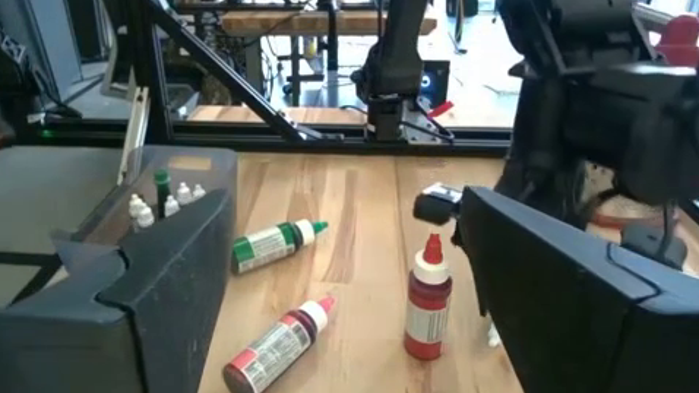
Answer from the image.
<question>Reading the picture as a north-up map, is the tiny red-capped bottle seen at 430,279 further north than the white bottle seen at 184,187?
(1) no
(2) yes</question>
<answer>1</answer>
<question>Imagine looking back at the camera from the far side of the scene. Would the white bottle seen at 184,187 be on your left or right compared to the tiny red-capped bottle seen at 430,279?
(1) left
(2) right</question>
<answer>2</answer>
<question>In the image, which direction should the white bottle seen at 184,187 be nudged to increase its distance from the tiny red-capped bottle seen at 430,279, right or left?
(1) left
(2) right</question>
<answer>1</answer>
